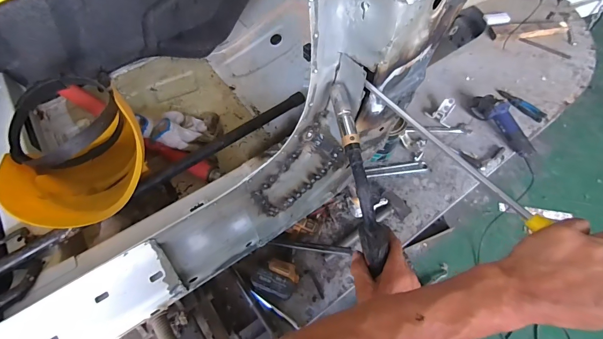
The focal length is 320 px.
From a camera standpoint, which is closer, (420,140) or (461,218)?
(420,140)

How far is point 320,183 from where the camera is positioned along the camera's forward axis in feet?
1.894

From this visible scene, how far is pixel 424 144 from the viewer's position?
1187 mm

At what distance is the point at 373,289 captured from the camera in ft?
1.324

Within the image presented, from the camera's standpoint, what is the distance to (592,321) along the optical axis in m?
0.275

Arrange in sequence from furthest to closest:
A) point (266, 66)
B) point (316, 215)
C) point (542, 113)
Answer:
point (542, 113), point (316, 215), point (266, 66)

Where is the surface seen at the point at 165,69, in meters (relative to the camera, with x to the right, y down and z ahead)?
(-0.367, -0.270, 0.872)

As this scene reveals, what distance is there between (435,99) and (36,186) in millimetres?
1311

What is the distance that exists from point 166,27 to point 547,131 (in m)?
2.193

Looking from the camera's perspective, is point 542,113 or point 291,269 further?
point 542,113

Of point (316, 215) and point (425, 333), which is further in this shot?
point (316, 215)

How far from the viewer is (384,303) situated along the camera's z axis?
30.0cm

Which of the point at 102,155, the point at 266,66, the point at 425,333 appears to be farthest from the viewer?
the point at 266,66

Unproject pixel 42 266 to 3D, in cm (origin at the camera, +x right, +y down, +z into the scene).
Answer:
(-42.6, 15.9, 53.0)

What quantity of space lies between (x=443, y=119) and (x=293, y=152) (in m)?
0.920

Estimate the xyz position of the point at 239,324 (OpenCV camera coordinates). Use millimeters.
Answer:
(-175, 433, 904)

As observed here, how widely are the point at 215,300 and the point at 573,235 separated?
837 millimetres

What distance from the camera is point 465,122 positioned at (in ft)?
4.176

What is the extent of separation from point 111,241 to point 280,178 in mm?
304

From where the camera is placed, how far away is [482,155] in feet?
3.952

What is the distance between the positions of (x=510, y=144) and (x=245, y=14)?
1039 mm

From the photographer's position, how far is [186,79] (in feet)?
2.808

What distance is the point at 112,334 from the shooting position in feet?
1.719
